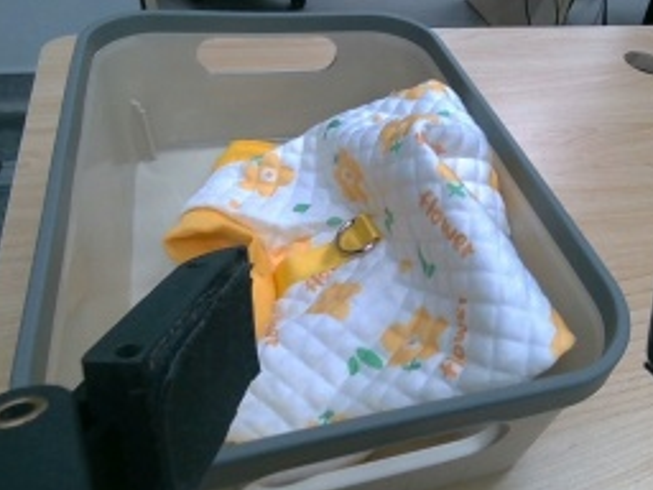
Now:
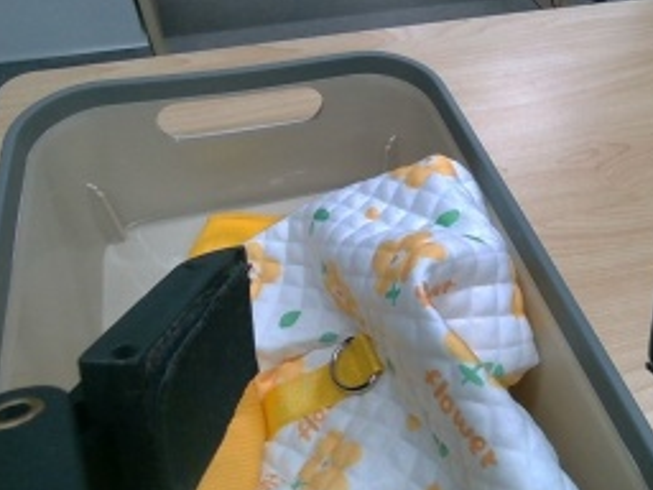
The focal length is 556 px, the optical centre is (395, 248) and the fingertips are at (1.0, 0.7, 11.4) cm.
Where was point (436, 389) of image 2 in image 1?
[428, 207]
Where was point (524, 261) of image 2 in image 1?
[500, 156]
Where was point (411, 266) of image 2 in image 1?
[412, 124]
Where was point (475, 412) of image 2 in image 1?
[458, 217]
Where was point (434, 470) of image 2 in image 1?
[422, 296]
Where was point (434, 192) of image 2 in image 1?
[430, 101]
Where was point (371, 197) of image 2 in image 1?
[376, 111]
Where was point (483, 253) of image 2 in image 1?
[467, 132]
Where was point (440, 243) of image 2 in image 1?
[434, 115]
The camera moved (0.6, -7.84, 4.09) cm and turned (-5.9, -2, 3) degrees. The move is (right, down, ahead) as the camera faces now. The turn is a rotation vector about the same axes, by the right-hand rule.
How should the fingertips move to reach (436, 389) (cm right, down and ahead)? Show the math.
Same point in image 1: (428, 207)
Lens distortion: small
Corrected for the turn = (428, 207) rotated by (5.9, 2, -3) degrees = (444, 146)
Shift in y = 146 - 389 = -243 px
Pixels from centre = 146 - 248 = -102 px
Depth = (focal length × move down - pixels from centre × move ahead) / shift = (556 × (-7.84) - (-102) × 4.09) / (-243) = (-4359.04 - (-417.18)) / (-243) = -3941.86 / (-243) = 16.2 cm
Right of the camera = (x - centre x) × depth / focal length = (436 - 395) × 16.2 / 556 = 1.2 cm
Down from the camera = (y - centre y) × depth / focal length = (389 - 248) × 16.2 / 556 = 4.1 cm
From the fingertips = (right, down, depth) - fingertips = (1.2, 4.1, 16.2) - (1.0, 0.7, 11.4) = (0.2, 3.4, 4.8) cm
Between the fingers? no
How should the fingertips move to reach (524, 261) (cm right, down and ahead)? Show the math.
Same point in image 1: (500, 156)
Lens distortion: small
Corrected for the turn = (500, 156) rotated by (5.9, 2, -3) degrees = (516, 89)
Shift in y = 89 - 261 = -172 px
Pixels from centre = 89 - 248 = -159 px
Depth = (focal length × move down - pixels from centre × move ahead) / shift = (556 × (-7.84) - (-159) × 4.09) / (-172) = (-4359.04 - (-650.31)) / (-172) = -3708.73 / (-172) = 21.6 cm
Right of the camera = (x - centre x) × depth / focal length = (524 - 395) × 21.6 / 556 = 5.0 cm
Down from the camera = (y - centre y) × depth / focal length = (261 - 248) × 21.6 / 556 = 0.5 cm
From the fingertips = (right, down, depth) - fingertips = (5.0, 0.5, 21.6) - (1.0, 0.7, 11.4) = (4.0, -0.2, 10.2) cm
Between the fingers? no
